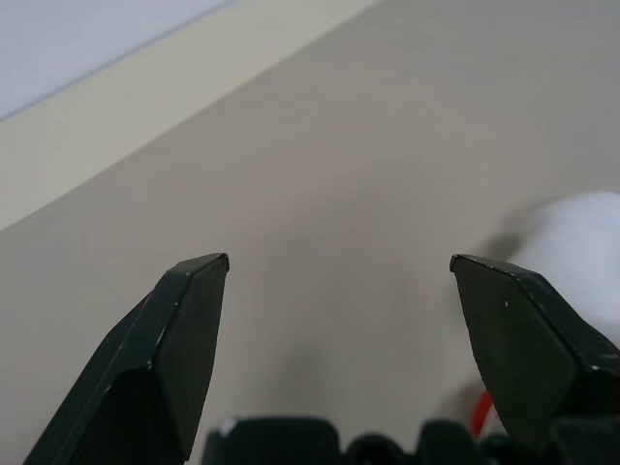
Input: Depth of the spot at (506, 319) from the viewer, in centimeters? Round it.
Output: 8 centimeters
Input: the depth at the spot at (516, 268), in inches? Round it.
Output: 3 inches
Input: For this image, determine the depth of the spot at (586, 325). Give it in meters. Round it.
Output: 0.06 meters
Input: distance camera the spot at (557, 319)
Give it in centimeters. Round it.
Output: 7 centimeters
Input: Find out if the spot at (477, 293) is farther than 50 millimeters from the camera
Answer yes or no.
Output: yes
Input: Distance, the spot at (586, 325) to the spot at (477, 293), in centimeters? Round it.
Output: 3 centimeters
